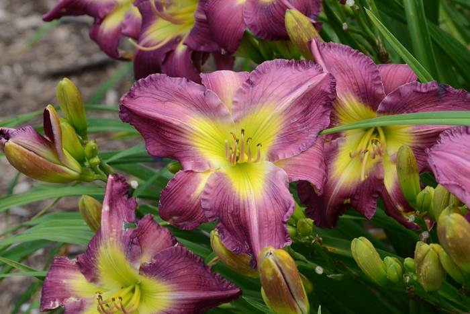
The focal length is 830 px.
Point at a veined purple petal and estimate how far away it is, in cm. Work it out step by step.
Location: (178, 121)
Endpoints: (130, 90), (225, 160)
Size in pixels = √((225 - 130)² + (160 - 90)²) = 118 px
Real size ≈ 8.2 cm
Depth = focal length × real size / size in pixels = 830 × 8.2 / 118 = 57.7 cm
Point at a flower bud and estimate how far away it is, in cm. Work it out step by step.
Location: (408, 174)
Endpoints: (403, 145), (413, 208)
Size in pixels = √((413 - 403)² + (208 - 145)²) = 64 px
Real size ≈ 4.1 cm
Depth = focal length × real size / size in pixels = 830 × 4.1 / 64 = 53.2 cm
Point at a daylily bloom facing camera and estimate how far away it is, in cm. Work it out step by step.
Location: (236, 146)
Endpoints: (150, 152), (321, 142)
Size in pixels = √((321 - 150)² + (152 - 142)²) = 171 px
Real size ≈ 11.8 cm
Depth = focal length × real size / size in pixels = 830 × 11.8 / 171 = 57.3 cm
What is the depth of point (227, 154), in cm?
58.8
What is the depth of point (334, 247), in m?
0.641
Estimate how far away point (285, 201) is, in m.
0.548
